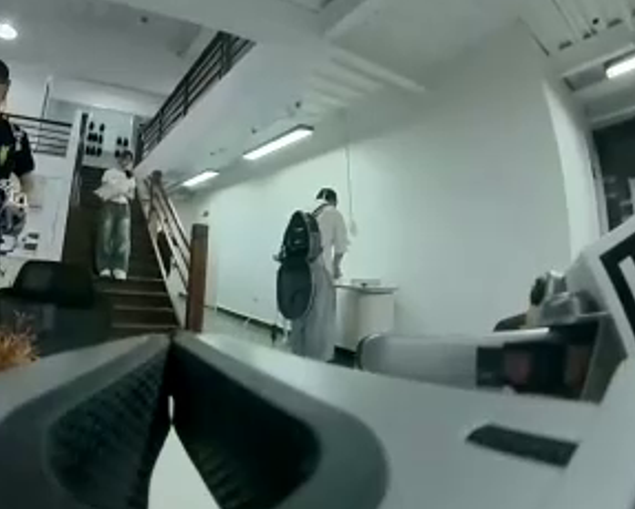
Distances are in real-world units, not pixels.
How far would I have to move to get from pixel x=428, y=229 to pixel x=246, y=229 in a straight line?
8.5 feet
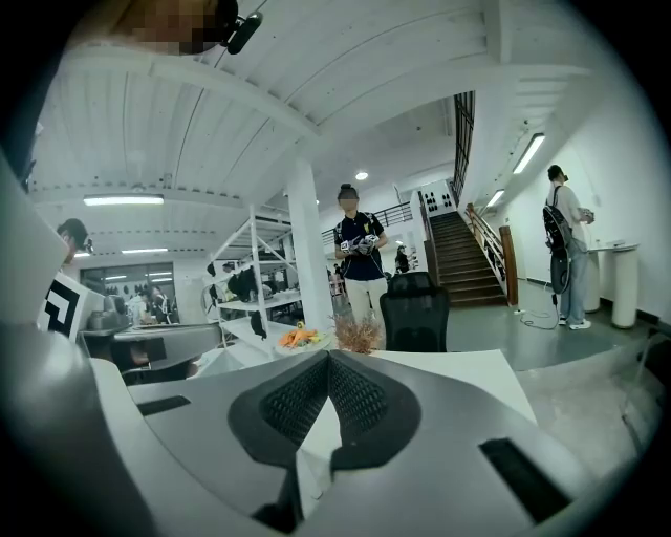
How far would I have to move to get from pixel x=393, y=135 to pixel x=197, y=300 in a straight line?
25.5 feet
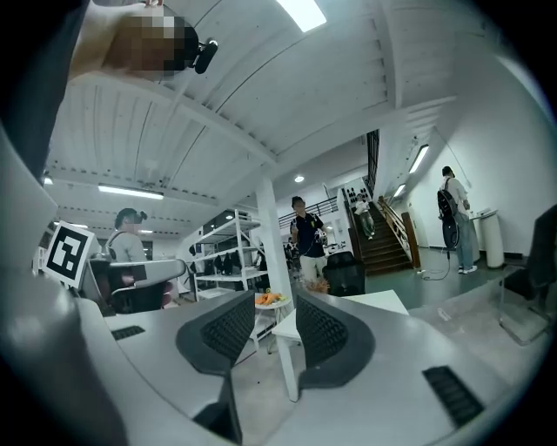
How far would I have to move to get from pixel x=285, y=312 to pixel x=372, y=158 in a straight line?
15.1 feet
